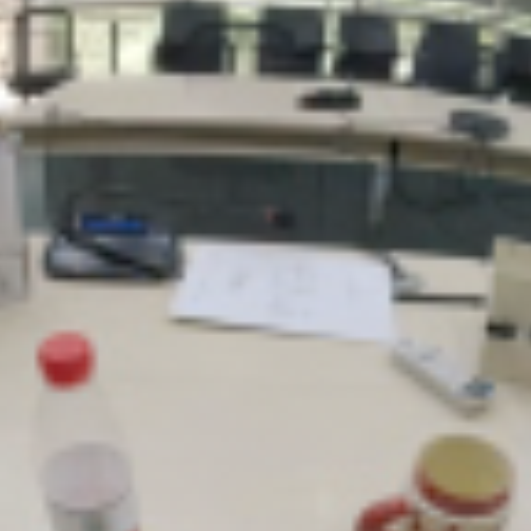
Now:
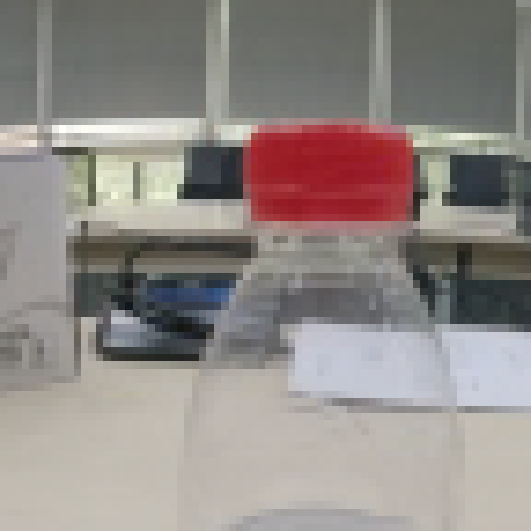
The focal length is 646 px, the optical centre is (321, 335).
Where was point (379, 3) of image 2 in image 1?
out of view
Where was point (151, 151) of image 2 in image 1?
[128, 9]
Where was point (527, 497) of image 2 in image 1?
[302, 411]
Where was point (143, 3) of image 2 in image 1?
out of view
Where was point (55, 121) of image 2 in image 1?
out of view
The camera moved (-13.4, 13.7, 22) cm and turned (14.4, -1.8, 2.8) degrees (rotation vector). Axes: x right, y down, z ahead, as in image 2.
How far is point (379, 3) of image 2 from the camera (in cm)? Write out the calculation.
Match in image 1: out of view, so can't triangulate
Depth by eye ≈ 481.9 cm
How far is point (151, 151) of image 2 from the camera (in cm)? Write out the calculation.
Match in image 1: (128, 9)
Lens distortion: too large to triangulate
Depth by eye ≈ 478.8 cm
